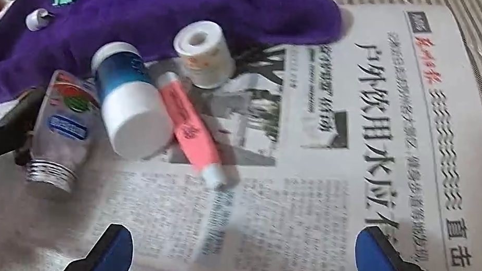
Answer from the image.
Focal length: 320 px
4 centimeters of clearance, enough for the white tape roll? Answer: yep
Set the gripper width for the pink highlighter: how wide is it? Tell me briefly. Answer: The pink highlighter is roughly 1.8 centimeters across.
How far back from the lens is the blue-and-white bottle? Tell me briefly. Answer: Relative to the camera, the blue-and-white bottle sits at a depth of 15.6 centimeters.
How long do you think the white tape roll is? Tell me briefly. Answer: The estimated length of the white tape roll is 4.2 centimeters.
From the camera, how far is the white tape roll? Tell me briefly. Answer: In camera coordinates, the white tape roll has a depth of 17.0 centimeters.
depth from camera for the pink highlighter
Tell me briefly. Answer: From the viewpoint of this photo, the pink highlighter is 16.7 centimeters away.
